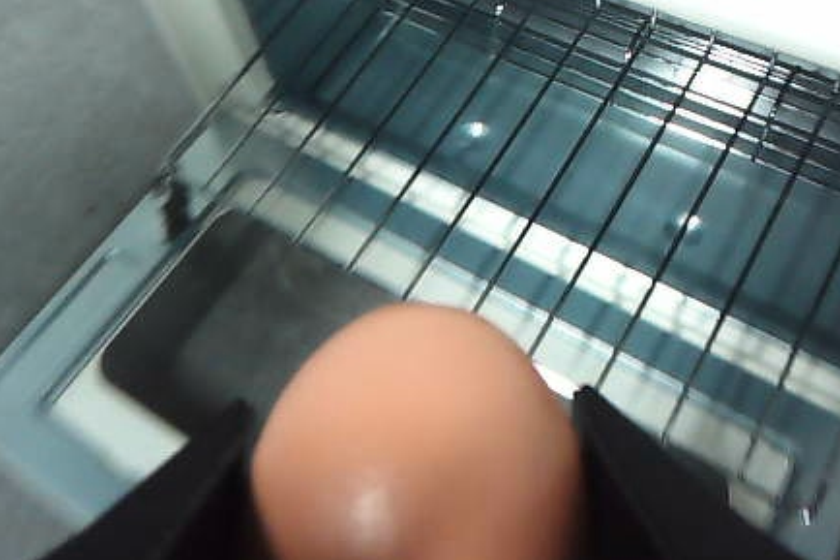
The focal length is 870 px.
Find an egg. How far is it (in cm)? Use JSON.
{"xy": [413, 543], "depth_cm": 8.9}
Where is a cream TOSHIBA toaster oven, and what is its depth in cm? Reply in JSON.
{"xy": [600, 51], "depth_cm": 39.2}
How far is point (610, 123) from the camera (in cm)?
38.5
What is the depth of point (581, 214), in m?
0.36
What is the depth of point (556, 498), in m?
0.10
